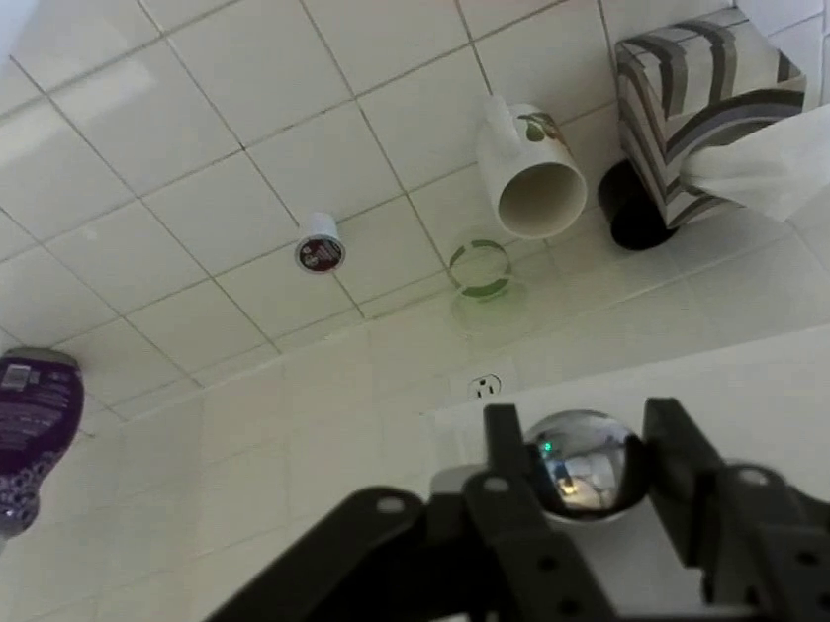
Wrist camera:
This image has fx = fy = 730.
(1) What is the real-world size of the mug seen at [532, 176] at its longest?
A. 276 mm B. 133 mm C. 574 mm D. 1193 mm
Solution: B. 133 mm
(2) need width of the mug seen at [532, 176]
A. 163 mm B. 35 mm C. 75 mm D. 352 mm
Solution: C. 75 mm
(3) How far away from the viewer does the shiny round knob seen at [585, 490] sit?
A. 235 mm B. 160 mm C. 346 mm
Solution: B. 160 mm
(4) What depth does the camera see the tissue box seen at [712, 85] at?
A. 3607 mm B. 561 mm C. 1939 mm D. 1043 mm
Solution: B. 561 mm
